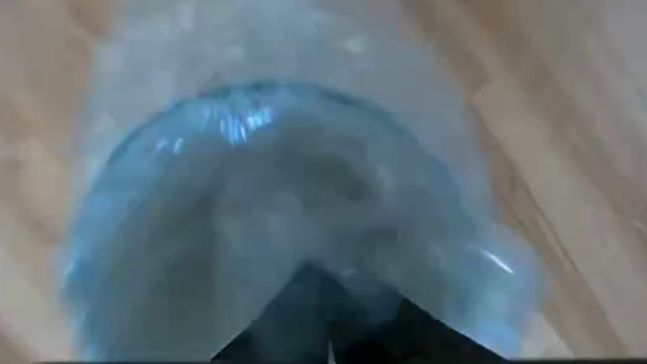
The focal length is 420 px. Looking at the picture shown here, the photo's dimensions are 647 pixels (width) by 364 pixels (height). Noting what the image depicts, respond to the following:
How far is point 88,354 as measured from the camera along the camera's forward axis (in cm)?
19.2

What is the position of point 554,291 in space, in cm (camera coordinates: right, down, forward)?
(10.1, 4.8, 19.0)

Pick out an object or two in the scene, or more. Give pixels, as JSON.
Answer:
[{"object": "bubble wrap", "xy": [326, 259]}]

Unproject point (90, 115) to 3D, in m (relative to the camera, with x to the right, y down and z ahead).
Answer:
(-0.101, -0.029, 0.177)

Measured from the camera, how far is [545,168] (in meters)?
0.180

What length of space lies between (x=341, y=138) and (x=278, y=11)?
0.056 meters

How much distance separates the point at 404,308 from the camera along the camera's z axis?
7.4 centimetres

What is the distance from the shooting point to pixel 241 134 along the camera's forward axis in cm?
17.9

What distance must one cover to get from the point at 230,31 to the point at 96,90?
6.3 centimetres

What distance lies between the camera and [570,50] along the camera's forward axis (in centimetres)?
17.2

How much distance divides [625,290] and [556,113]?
0.084 metres

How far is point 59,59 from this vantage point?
0.173 metres

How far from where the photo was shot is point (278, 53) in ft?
0.563

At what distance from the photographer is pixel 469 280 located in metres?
0.189
